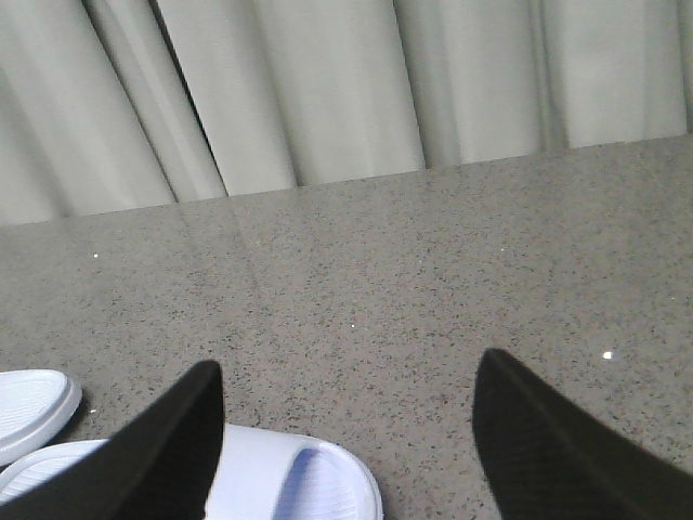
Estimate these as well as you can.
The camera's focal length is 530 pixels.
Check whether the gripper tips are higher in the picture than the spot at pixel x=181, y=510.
yes
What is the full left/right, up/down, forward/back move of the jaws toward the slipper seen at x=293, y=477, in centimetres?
left by 2.9, down by 14.3, forward by 12.5
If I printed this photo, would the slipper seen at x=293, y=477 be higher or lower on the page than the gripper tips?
lower
